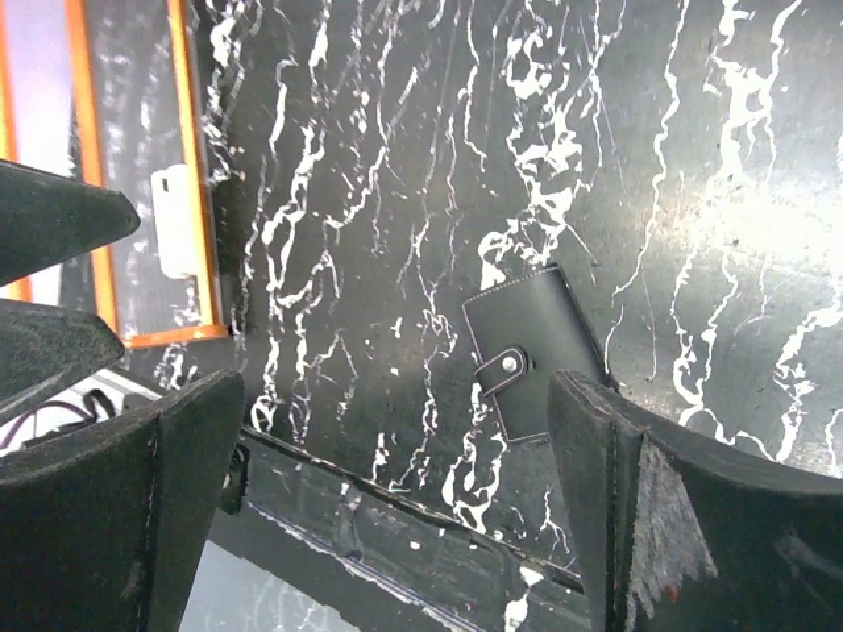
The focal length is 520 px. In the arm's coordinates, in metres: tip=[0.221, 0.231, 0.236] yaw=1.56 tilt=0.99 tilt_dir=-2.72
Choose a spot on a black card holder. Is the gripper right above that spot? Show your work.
Black card holder: pixel (528, 328)
Spot straight below the gripper: (581, 343)
Error right in the picture ~ -0.032 m
Error up in the picture ~ 0.009 m
Picture right, in the arm's axes = (cos(yaw), sin(yaw)) = (cos(1.56), sin(1.56)) = (0.011, 1.000)
Picture up, in the arm's axes = (-sin(yaw), cos(yaw)) = (-1.000, 0.011)
Move = error right * picture right + error up * picture up = -0.032 * (0.011, 1.000) + 0.009 * (-1.000, 0.011) = (-0.009, -0.032) m
New position = tip + move = (0.221, 0.231) + (-0.009, -0.032) = (0.212, 0.199) m
Length of the move = sqrt((-0.009)**2 + (-0.032)**2) = 0.033 m
Lined up (within 0.02 m)? 0.033 >= 0.02, so no
